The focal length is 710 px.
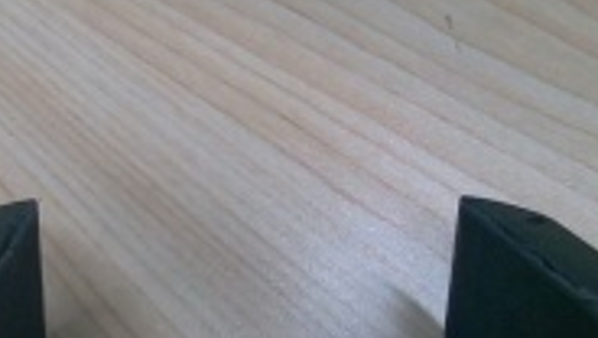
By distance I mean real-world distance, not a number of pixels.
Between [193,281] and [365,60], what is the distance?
0.187ft

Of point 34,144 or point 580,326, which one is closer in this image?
point 580,326

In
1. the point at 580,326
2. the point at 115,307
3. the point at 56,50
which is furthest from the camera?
the point at 56,50

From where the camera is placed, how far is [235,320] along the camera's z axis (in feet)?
0.353

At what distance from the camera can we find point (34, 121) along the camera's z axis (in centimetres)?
12.2

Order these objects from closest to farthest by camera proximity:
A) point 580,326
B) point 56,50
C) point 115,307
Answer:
point 580,326 → point 115,307 → point 56,50

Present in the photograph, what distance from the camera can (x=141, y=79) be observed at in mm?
131

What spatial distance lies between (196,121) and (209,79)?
0.010 meters

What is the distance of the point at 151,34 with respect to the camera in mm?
137

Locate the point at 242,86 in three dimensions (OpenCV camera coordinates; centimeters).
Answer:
(-1.1, -1.5, 13.3)

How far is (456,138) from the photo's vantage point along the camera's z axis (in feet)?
0.435

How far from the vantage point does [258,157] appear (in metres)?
0.124

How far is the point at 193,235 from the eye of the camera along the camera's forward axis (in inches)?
4.50

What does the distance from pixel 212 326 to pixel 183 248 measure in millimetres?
14

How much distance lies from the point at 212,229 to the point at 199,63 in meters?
0.036

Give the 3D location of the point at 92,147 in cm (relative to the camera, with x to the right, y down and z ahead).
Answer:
(-3.6, -0.4, 12.1)

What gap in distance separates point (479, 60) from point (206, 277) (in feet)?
0.231

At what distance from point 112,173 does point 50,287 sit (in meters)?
0.023

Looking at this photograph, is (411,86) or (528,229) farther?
(411,86)

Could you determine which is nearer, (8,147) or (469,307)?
(469,307)

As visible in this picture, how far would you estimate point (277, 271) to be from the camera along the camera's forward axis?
113 millimetres

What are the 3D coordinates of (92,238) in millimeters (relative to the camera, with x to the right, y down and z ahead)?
(-34, 11, 111)

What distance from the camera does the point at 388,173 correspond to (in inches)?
4.98
